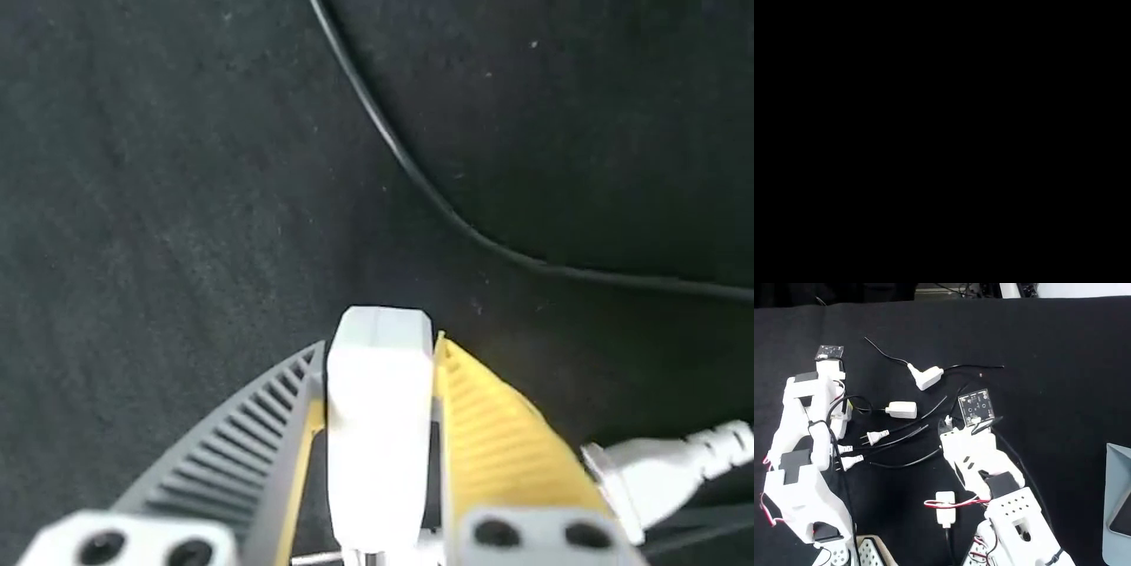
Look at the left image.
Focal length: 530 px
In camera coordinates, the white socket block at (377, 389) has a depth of 11 cm.
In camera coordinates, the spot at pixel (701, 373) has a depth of 12 cm.
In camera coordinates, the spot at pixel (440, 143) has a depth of 11 cm.
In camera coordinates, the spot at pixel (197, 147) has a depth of 11 cm.
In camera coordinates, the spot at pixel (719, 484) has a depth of 13 cm.
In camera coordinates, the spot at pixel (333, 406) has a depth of 11 cm.
